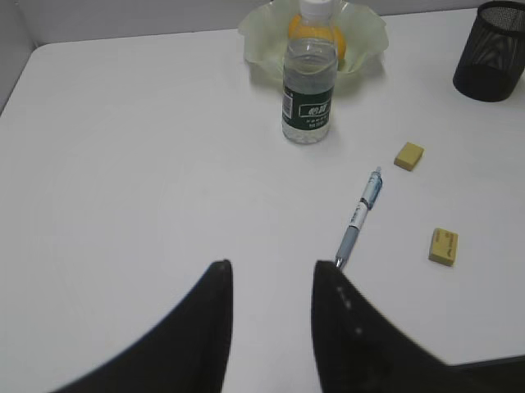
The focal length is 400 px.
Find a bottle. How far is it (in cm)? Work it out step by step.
Position in the image: (310, 59)
Edge pixels: (284, 70), (336, 72)
Apparent size = √((336 - 284)² + (72 - 70)²) = 52 px
Actual size ≈ 5.7 cm
Distance = focal length × actual size / apparent size = 400 × 5.7 / 52 = 43.8 cm
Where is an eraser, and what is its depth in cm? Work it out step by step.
Position in the image: (411, 153)
Edge pixels: (400, 150), (417, 162)
Apparent size = √((417 - 400)² + (162 - 150)²) = 21 px
Actual size ≈ 2.3 cm
Distance = focal length × actual size / apparent size = 400 × 2.3 / 21 = 43.8 cm
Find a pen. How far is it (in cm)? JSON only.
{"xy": [374, 184], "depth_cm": 44.6}
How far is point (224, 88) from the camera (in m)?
0.58
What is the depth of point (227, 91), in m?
0.58
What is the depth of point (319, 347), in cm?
10.6
